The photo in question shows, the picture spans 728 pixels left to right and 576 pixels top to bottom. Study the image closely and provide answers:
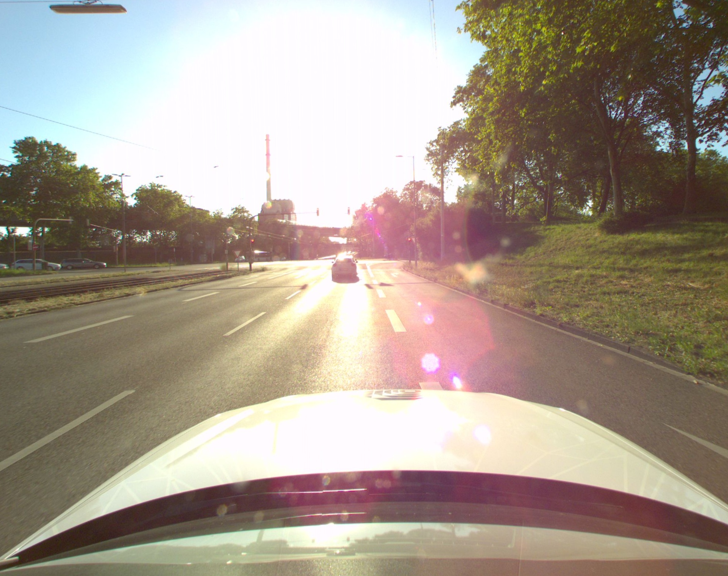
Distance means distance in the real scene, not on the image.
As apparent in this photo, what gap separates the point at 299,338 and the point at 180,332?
280 centimetres

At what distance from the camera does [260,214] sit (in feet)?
114

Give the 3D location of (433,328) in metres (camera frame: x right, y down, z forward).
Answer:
(1.47, 0.81, 7.51)

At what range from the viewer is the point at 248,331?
758 centimetres

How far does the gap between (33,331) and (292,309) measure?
562 centimetres

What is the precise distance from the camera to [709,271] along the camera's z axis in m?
9.25

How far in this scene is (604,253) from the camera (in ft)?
50.0

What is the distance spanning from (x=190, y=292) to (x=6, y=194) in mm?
50660

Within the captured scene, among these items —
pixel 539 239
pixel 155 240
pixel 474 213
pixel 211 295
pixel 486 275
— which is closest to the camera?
pixel 211 295

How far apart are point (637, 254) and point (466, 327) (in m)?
10.7

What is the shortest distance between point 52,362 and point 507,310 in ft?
30.9

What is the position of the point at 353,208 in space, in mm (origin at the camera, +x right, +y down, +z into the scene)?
(-955, -8394, 37273)

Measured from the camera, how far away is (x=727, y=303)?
7110 millimetres

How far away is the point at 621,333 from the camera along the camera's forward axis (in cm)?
626

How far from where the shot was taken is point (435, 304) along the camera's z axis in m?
11.0

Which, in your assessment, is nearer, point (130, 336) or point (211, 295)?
point (130, 336)

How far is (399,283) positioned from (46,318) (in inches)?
545

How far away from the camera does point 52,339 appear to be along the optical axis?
24.4ft

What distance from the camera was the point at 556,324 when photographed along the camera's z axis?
25.1 ft

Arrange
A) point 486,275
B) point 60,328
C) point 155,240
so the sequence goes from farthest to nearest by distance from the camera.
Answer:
point 155,240 → point 486,275 → point 60,328

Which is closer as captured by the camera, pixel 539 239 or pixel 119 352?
pixel 119 352

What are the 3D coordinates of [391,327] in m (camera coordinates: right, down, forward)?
(0.62, 0.81, 7.71)

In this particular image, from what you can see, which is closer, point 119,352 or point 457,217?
point 119,352
